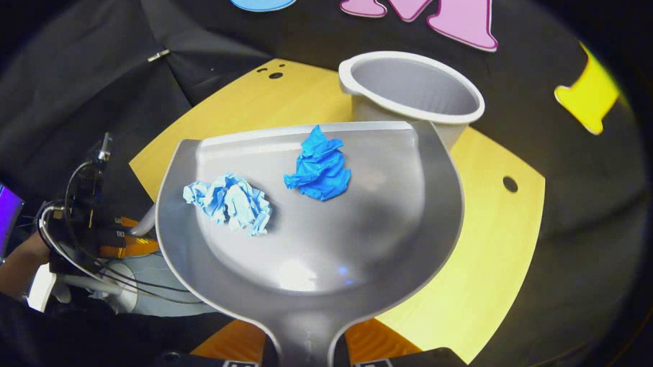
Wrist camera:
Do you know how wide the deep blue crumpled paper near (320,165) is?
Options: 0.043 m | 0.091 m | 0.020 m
0.043 m
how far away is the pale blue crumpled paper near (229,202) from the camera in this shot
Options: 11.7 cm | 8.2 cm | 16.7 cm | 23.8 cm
16.7 cm
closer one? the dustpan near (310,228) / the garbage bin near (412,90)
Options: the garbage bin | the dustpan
the dustpan
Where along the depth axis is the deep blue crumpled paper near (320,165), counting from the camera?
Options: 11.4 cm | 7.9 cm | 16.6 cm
16.6 cm
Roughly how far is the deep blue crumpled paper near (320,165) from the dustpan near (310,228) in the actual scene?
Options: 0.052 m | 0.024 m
0.052 m
